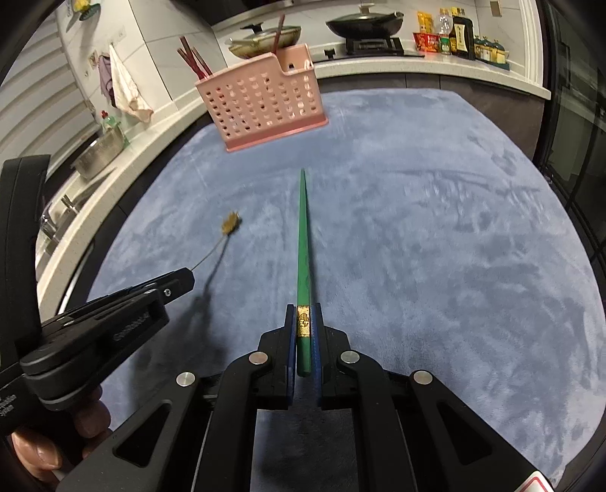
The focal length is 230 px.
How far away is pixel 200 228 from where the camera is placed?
263 millimetres

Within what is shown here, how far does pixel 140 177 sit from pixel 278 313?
524 millimetres

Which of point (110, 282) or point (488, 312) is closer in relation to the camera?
point (488, 312)

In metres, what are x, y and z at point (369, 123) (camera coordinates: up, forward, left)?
(0.209, 0.323, -0.104)

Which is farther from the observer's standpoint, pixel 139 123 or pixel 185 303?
pixel 139 123

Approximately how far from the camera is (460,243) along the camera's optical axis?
0.17 metres

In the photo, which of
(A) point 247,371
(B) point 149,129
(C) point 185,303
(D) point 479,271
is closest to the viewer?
(A) point 247,371

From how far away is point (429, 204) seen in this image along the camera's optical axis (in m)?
0.20

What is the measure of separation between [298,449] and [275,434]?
0.061 feet

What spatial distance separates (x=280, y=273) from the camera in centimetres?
19.6

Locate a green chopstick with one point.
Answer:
(303, 227)

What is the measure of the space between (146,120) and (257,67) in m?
0.78

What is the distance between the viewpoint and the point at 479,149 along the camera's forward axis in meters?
0.23

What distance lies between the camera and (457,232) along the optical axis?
6.82 inches

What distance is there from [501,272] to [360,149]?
0.733 feet

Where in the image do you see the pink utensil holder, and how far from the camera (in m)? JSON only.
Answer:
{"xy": [265, 101], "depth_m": 0.306}

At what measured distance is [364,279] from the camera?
0.17 metres

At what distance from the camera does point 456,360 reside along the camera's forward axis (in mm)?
118

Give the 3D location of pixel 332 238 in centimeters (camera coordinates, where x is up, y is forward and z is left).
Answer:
(1.3, 20.4, -2.4)
